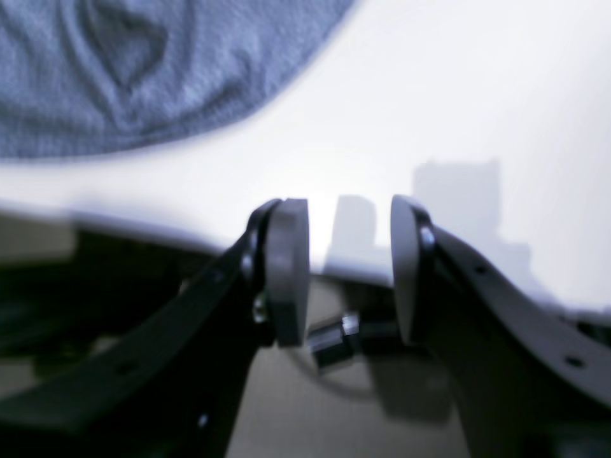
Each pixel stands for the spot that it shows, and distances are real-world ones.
Pixel x=184, y=169 to pixel x=229, y=231, how far? Answer in a sentence.
Answer:
The real-world distance between pixel x=184, y=169 and pixel x=229, y=231 is approximately 39 mm.
Pixel x=575, y=30 to pixel x=473, y=32, how far? Answer in a sentence.
Answer:
The real-world distance between pixel x=575, y=30 and pixel x=473, y=32 is approximately 49 mm.
Pixel x=251, y=156 to pixel x=256, y=175, how far? Answer in a sentence.
Answer:
The real-world distance between pixel x=251, y=156 and pixel x=256, y=175 is approximately 10 mm.
